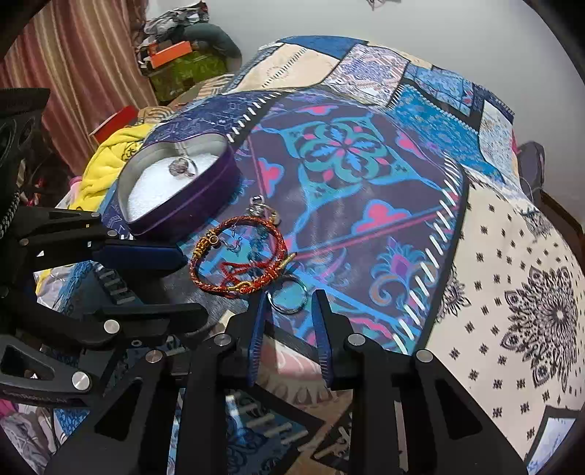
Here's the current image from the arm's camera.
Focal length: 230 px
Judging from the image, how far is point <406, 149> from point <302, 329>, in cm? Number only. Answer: 16.2
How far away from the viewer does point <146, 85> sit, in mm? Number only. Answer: 1172
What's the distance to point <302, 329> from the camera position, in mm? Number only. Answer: 114
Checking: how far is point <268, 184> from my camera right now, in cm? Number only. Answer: 16.7
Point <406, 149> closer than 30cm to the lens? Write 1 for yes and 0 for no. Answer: 1
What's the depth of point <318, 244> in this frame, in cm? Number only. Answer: 14.0
